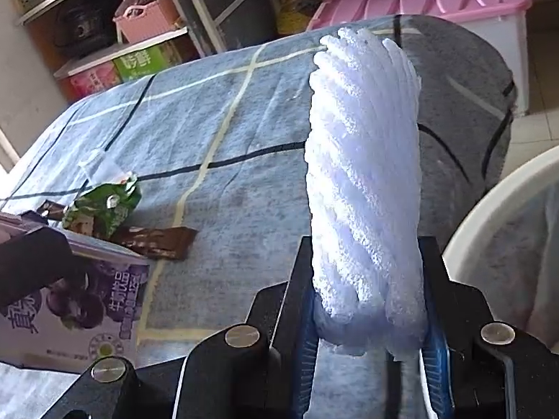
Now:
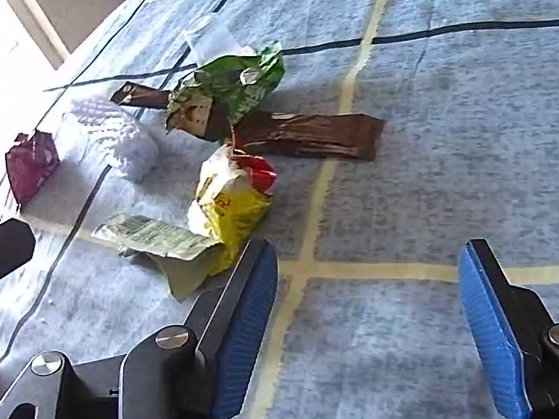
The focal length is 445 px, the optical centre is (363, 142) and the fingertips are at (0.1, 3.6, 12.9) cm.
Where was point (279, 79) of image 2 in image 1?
[137, 202]
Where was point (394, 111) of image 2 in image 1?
[205, 224]
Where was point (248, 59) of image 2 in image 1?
[119, 186]
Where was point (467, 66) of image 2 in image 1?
[256, 185]
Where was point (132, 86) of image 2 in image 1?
[49, 204]
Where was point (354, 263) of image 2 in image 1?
[164, 330]
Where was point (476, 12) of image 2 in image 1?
[281, 135]
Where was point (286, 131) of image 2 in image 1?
[138, 240]
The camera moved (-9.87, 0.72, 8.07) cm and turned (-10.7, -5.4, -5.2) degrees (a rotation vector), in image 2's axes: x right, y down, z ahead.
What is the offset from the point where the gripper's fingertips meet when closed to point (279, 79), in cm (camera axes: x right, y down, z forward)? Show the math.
Same point in image 1: (137, 202)
Lens distortion: too large to triangulate
Depth by eye: about 24.9 cm
Right of the camera = (x - centre x) * depth / focal length = (279 - 363) * 24.9 / 445 = -4.7 cm
Down from the camera = (y - centre y) * depth / focal length = (79 - 142) * 24.9 / 445 = -3.5 cm
Offset = (right, down, depth) - fingertips = (-4.7, -3.5, 24.9) - (0.1, 3.6, 12.9) = (-4.8, -7.1, 12.0) cm
Between the fingers? no
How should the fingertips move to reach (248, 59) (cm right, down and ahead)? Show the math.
Same point in image 1: (119, 186)
Lens distortion: too large to triangulate
Depth by eye: about 25.4 cm
Right of the camera: about -6.8 cm
Down from the camera: about -4.9 cm
Offset = (right, down, depth) - fingertips = (-6.8, -4.9, 25.4) - (0.1, 3.6, 12.9) = (-6.9, -8.5, 12.5) cm
Between the fingers? no
